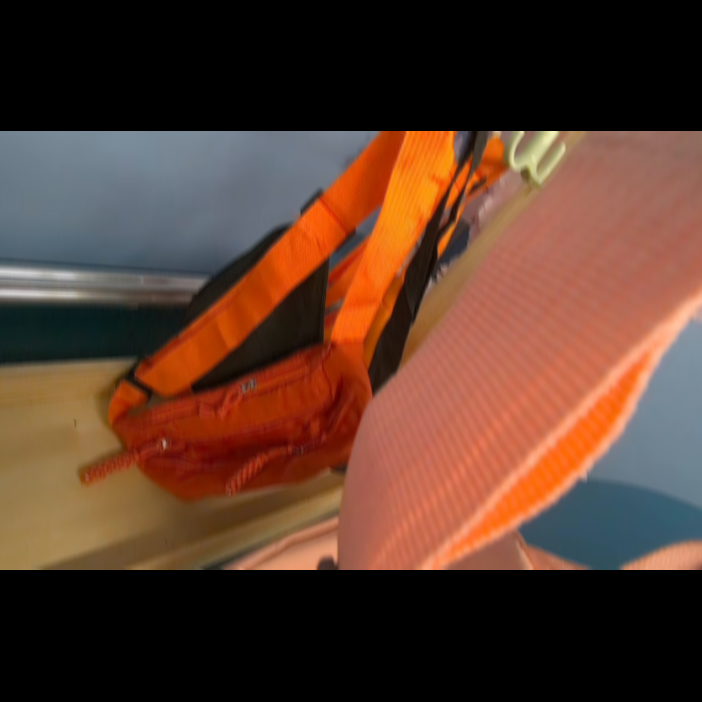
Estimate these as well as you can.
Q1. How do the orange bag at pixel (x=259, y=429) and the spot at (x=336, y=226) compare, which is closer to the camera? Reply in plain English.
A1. The spot at (x=336, y=226), by the look of it.

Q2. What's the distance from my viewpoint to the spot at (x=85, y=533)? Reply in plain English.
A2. The spot at (x=85, y=533) sits about 39.1 centimeters away.

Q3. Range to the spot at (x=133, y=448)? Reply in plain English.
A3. 44.3 centimeters or so.

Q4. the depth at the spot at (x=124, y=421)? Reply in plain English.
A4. That's 44.2 centimeters.

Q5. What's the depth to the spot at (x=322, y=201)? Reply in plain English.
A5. 31.4 centimeters.

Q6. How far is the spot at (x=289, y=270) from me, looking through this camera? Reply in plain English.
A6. The camera is 33.7 centimeters from the spot at (x=289, y=270).

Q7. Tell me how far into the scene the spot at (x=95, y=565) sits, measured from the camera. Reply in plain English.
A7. Looks like 38.2 centimeters.

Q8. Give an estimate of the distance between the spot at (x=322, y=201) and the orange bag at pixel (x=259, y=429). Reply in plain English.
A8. About 22.3 centimeters.

